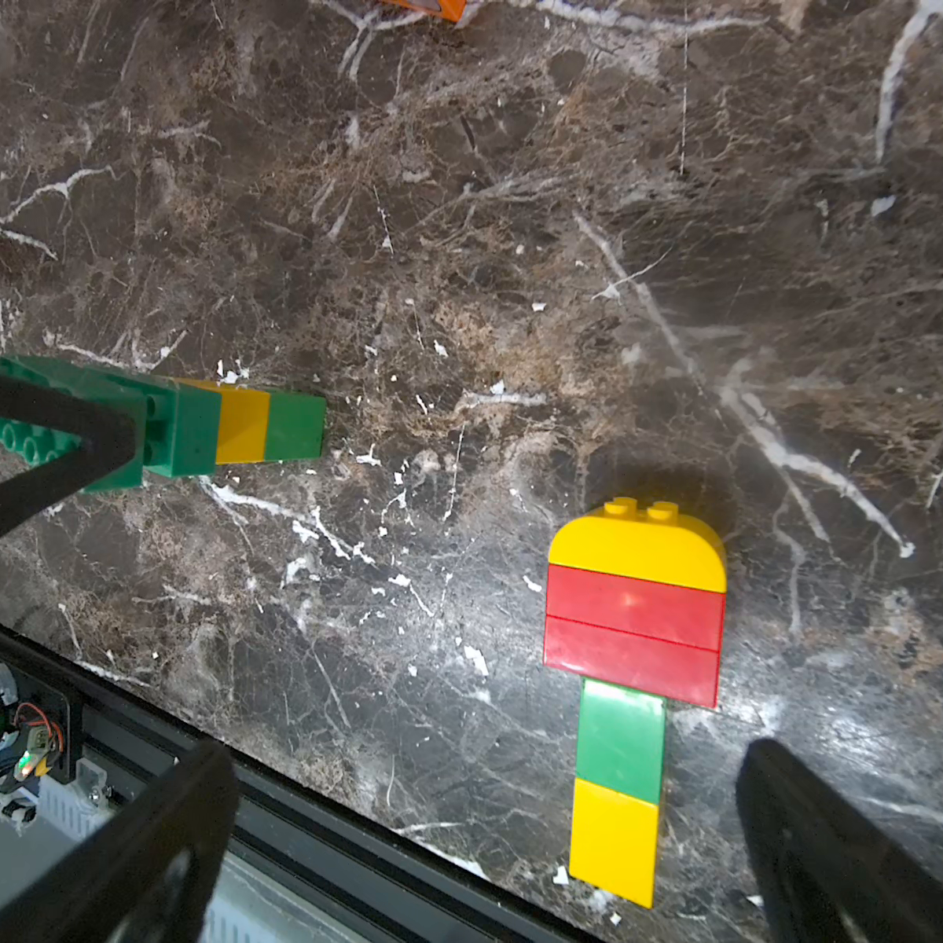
In this image, the depth of the yellow brick at pixel (x=611, y=859) is roughly 20.1 cm.
The real width of the green brick at pixel (x=622, y=718) is roughly 3.2 cm.
The yellow brick at pixel (x=611, y=859) has a width of 3.2 cm.
In the real scene, the yellow brick at pixel (x=611, y=859) and the green brick at pixel (x=622, y=718) are separated by 5.2 cm, point to point.
The distance between the camera and the green brick at pixel (x=622, y=718) comes out to 19.7 cm.
